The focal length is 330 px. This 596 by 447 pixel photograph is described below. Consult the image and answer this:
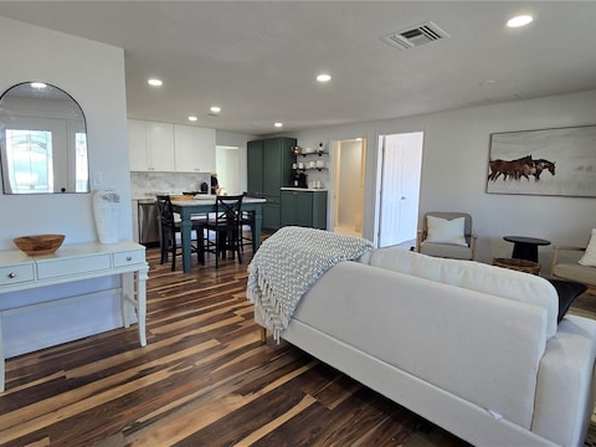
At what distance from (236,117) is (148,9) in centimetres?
349

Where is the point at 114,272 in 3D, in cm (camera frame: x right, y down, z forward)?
(-130, 35, 226)

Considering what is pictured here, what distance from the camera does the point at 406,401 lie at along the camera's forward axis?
1643 millimetres

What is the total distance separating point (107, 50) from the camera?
248 cm

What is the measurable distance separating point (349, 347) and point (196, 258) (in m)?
3.73

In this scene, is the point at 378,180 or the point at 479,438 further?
the point at 378,180

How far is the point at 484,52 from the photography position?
2696mm

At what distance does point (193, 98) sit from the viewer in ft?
13.6

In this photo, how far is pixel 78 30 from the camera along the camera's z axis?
223 centimetres

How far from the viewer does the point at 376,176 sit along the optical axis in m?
5.92

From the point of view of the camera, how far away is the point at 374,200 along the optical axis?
19.7ft

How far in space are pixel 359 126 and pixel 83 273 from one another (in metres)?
5.15

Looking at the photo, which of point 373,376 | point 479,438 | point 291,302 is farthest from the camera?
point 291,302

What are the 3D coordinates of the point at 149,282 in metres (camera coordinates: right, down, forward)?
(-1.79, 0.71, 3.85)

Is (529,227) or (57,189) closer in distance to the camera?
(57,189)

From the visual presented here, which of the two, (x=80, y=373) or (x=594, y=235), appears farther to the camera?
(x=594, y=235)

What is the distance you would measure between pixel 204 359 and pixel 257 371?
413 millimetres

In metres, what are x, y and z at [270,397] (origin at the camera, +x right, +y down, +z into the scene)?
(-0.17, 1.03, 1.93)

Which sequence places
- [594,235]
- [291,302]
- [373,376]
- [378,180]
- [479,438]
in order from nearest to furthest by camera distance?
[479,438]
[373,376]
[291,302]
[594,235]
[378,180]

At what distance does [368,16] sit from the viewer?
2094 millimetres

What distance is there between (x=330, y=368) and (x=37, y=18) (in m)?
3.03

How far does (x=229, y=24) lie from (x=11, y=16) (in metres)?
1.41

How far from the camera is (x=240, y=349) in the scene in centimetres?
245
